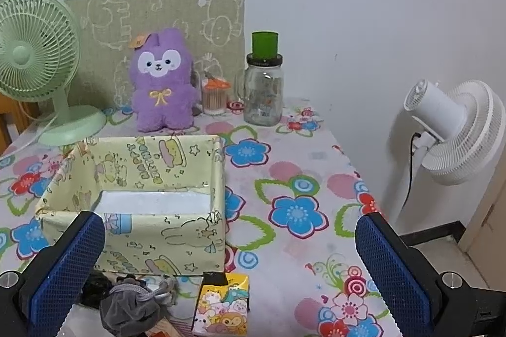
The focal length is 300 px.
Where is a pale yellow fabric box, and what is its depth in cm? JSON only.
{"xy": [172, 245], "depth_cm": 27.7}
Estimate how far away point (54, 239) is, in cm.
26.8
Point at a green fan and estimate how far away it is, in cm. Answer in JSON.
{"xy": [30, 47], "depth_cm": 43.0}
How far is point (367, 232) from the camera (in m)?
0.097
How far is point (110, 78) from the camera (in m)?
0.698
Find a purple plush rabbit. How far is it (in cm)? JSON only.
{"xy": [164, 96], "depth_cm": 59.0}
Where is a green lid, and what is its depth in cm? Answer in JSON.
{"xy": [265, 40], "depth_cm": 55.3}
